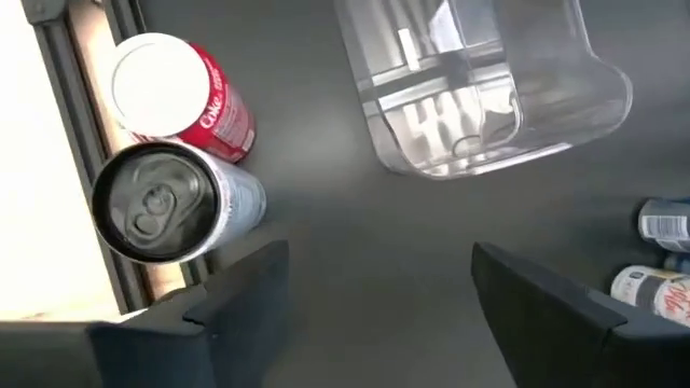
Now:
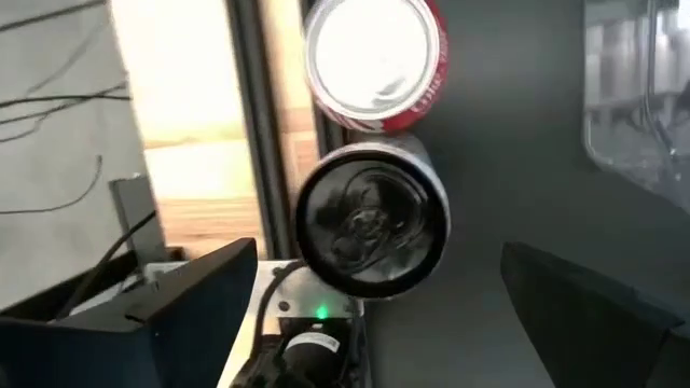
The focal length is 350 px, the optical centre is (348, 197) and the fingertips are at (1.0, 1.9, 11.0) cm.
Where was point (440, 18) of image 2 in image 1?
[212, 62]
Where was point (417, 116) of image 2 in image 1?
[212, 134]
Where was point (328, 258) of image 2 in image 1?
[128, 236]
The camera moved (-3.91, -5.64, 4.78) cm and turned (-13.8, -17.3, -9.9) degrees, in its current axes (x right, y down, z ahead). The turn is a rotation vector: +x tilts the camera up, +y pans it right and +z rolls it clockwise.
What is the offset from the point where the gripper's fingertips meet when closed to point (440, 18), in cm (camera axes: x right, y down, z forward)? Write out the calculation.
In image 1: (212, 62)
Lens distortion: small
With the camera's turn undone = (212, 62) rotated by (13.8, 17.3, 9.9) degrees = (348, -49)
Disparity in x = 348 - 440 = -92 px
Pixels from centre = 348 - 348 = 0 px
Depth = (focal length * move right - pixels from centre * move ahead) / disparity = (350 * (-3.91) - 0 * 4.78) / (-92) = (-1368.5 - 0) / (-92) = -1368.5 / (-92) = 14.9 cm
Right of the camera = (x - centre x) * depth / focal length = (440 - 348) * 14.9 / 350 = 3.9 cm
Down from the camera = (y - centre y) * depth / focal length = (18 - 197) * 14.9 / 350 = -7.6 cm
Offset = (right, down, depth) - fingertips = (3.9, -7.6, 14.9) - (1.0, 1.9, 11.0) = (2.9, -9.5, 3.9) cm
Between the fingers? no
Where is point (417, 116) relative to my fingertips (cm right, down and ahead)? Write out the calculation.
In image 1: (212, 134)
Lens distortion: small
With the camera's turn undone = (212, 134) rotated by (13.8, 17.3, 9.9) degrees = (338, 34)
Disparity in y = 34 - 116 = -82 px
Pixels from centre = 34 - 197 = -163 px
Depth = (focal length * move down - pixels from centre * move ahead) / disparity = (350 * (-5.64) - (-163) * 4.78) / (-82) = (-1974 - (-779.14)) / (-82) = -1194.86 / (-82) = 14.6 cm
Right of the camera = (x - centre x) * depth / focal length = (417 - 348) * 14.6 / 350 = 2.9 cm
Down from the camera = (y - centre y) * depth / focal length = (116 - 197) * 14.6 / 350 = -3.4 cm
Offset = (right, down, depth) - fingertips = (2.9, -3.4, 14.6) - (1.0, 1.9, 11.0) = (1.9, -5.3, 3.6) cm
Between the fingers? no
